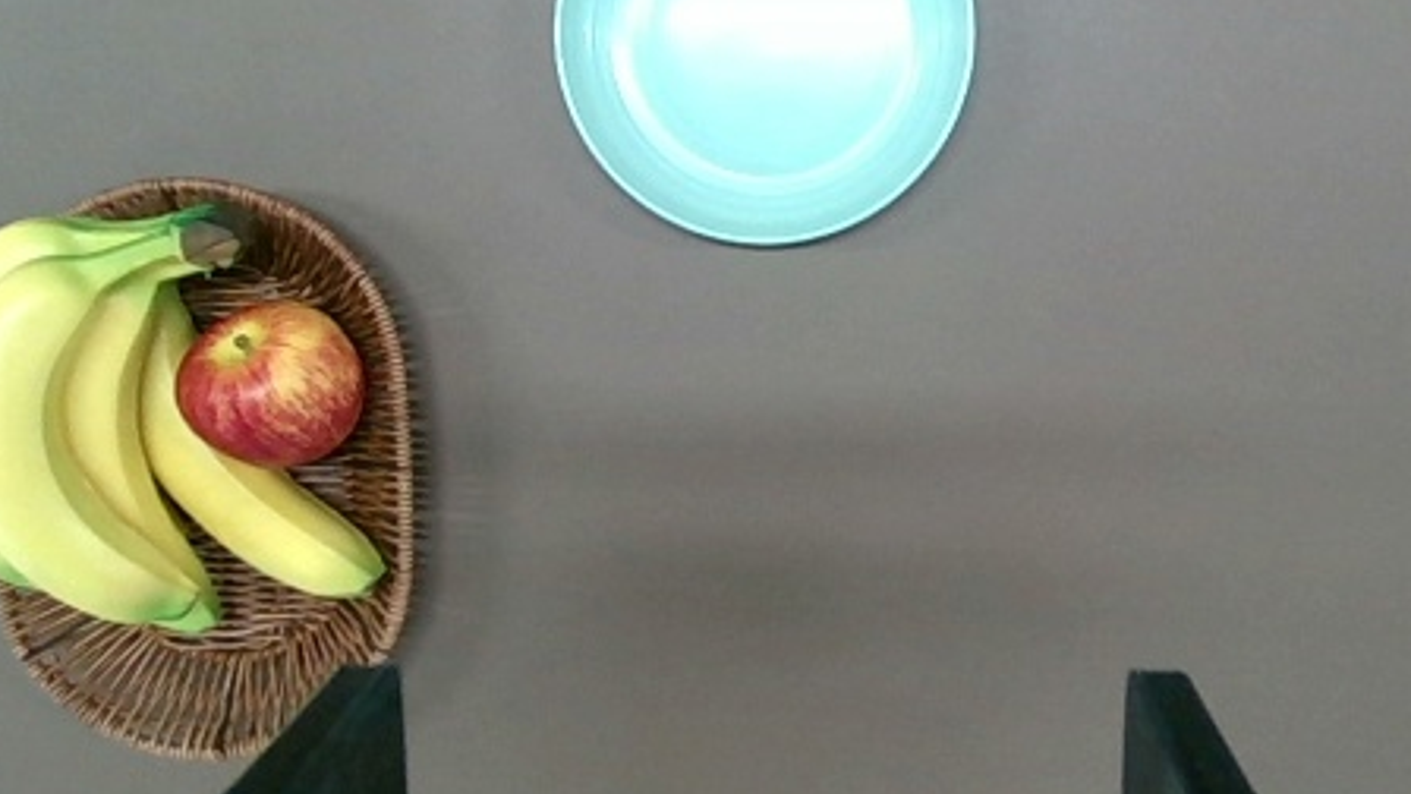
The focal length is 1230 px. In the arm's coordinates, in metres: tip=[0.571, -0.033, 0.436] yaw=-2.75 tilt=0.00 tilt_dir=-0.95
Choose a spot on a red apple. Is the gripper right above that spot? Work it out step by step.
Red apple: pixel (272, 379)
Where the gripper would land: (825, 283)
Gap right in the picture ≈ -0.242 m
Gap up in the picture ≈ -0.029 m
Picture right, in the arm's axes = (cos(yaw), sin(yaw)) = (cos(-2.75), sin(-2.75)) = (-0.924, -0.382)
Picture up, in the arm's axes = (-sin(yaw), cos(yaw)) = (0.382, -0.924)
Move = gap right · picture right + gap up · picture up = -0.242 · (-0.924, -0.382) + (-0.029) · (0.382, -0.924) = (0.213, 0.119) m
New position = tip + move = (0.571, -0.033) + (0.213, 0.119) = (0.784, 0.086) m
Length of the move = √(0.213² + 0.119²) = 0.244 m
Lined up (within 0.02 m)? 0.244 ≥ 0.02, so no
